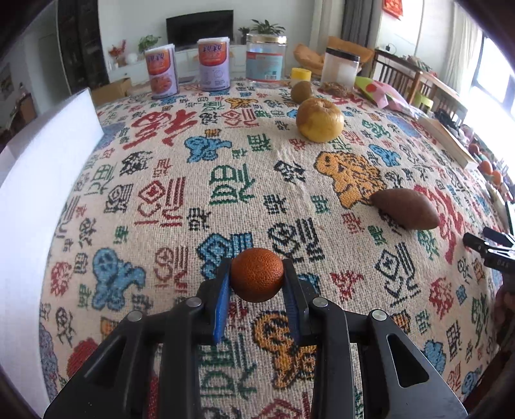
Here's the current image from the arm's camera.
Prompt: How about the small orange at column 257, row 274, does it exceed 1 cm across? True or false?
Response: true

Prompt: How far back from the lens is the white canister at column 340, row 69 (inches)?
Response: The white canister at column 340, row 69 sits about 13.4 in away.

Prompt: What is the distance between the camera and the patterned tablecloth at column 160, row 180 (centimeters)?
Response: Roughly 19.6 cm from the viewpoint.

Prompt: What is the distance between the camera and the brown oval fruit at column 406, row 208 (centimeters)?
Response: It's about 15.4 cm away.

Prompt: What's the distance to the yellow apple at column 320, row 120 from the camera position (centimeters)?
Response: The camera is 21.0 cm from the yellow apple at column 320, row 120.

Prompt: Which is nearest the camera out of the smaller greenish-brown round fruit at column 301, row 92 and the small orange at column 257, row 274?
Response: The small orange is nearer.

